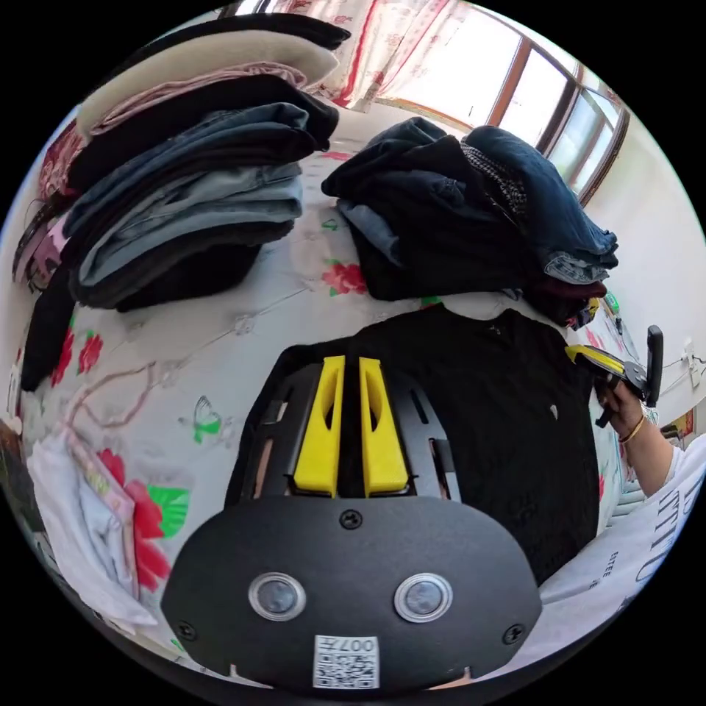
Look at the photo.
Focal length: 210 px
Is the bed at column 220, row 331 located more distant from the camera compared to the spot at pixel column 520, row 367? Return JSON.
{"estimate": false}
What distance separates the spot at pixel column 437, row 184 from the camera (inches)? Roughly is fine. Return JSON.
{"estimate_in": 7}
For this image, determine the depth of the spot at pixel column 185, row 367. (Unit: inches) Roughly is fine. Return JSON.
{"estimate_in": 8}
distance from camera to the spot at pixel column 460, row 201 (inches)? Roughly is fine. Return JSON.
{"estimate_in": 8}
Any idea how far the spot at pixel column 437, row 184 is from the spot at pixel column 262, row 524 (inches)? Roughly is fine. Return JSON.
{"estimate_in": 12}
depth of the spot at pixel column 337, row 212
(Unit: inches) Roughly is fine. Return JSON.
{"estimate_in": 17}
